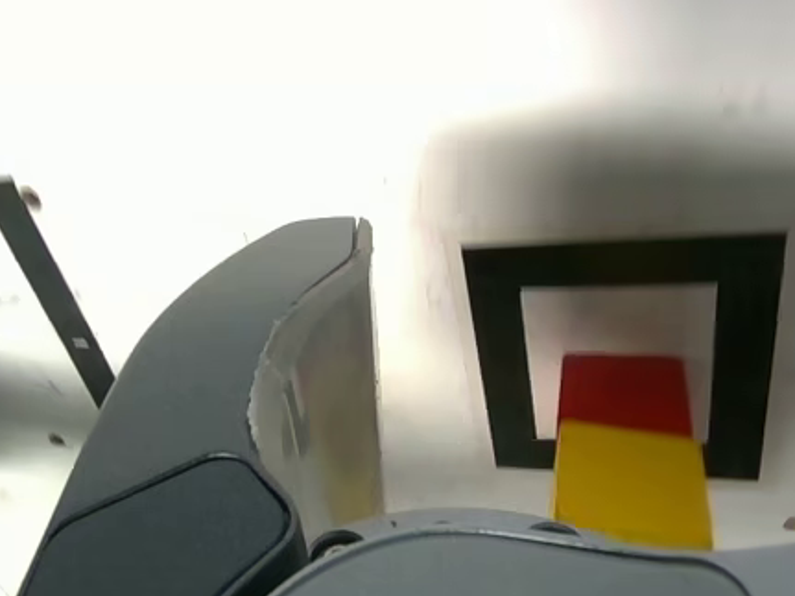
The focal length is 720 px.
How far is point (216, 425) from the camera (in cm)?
7.7
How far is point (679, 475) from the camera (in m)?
0.20
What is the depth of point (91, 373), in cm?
33.5
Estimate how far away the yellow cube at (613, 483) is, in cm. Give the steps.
Real span ≈ 4.0 cm
Edges: (556, 475), (706, 496)
Apparent span = √((706 - 556)² + (496 - 475)²) = 151 px
Distance = focal length × real span / apparent span = 720 × 4.0 / 151 = 19.1 cm
